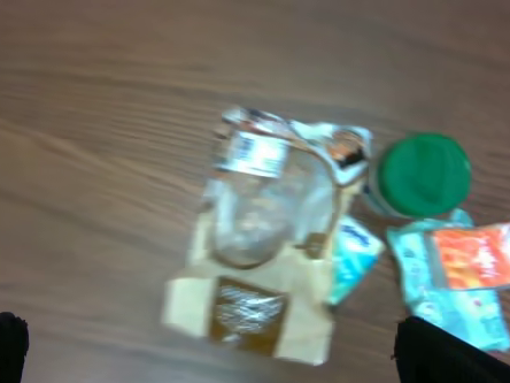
Input: Is the green-lidded container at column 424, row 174 still farther away than 0.37 metres along the line the tool tip is pointing? (yes/no)
Output: No.
Input: Is the small teal packet still farther away than 0.5 metres along the line the tool tip is pointing? (yes/no)
Output: No.
Input: Is the pouch still farther away than 0.11 metres along the line the tool tip is pointing? (yes/no)
Output: Yes.
